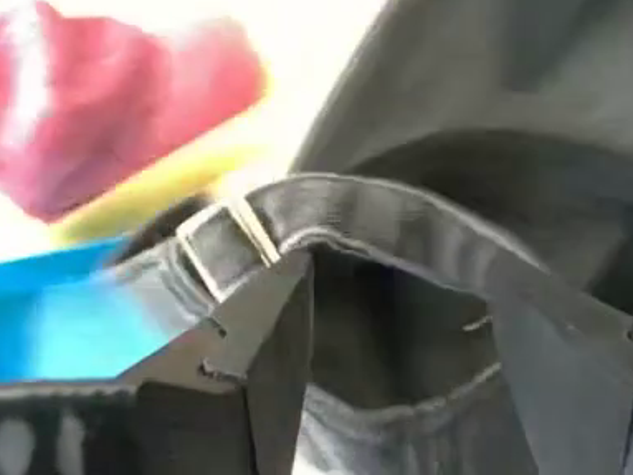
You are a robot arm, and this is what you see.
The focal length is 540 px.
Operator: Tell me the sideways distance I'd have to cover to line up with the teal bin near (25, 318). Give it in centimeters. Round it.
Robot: left 28
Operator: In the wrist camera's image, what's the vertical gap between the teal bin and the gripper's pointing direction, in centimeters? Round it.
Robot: down 19
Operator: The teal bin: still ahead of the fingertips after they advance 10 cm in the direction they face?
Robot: yes
